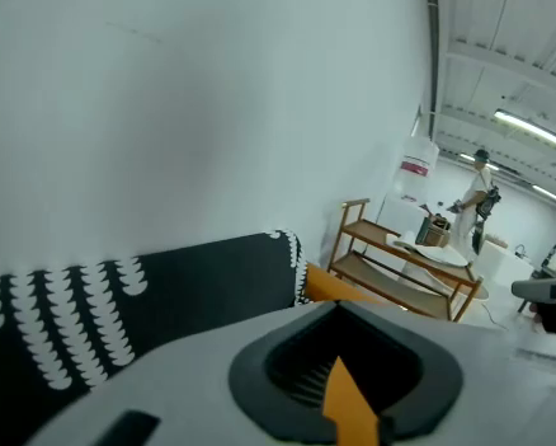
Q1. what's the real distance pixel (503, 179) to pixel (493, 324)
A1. 4453 millimeters

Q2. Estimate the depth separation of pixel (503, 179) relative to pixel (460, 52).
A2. 1684 millimeters

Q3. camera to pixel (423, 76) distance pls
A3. 1347 millimeters

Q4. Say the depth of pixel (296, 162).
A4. 586 millimeters

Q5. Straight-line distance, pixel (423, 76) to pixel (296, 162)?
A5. 2173 millimeters

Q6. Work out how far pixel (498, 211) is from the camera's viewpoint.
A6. 2759 millimeters

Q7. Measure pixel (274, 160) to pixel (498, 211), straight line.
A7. 5790 millimeters

